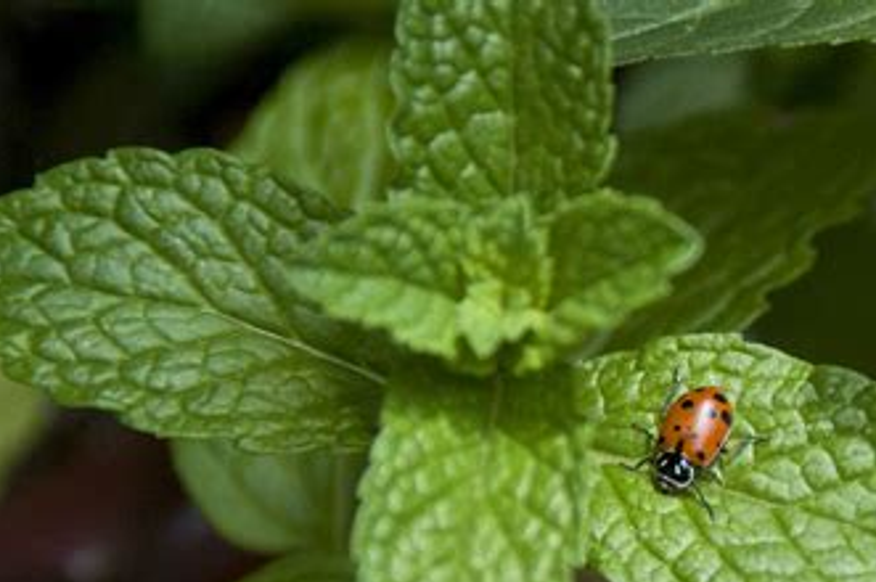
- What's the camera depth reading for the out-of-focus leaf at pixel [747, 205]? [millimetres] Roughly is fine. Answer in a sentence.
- It's 218 mm away.
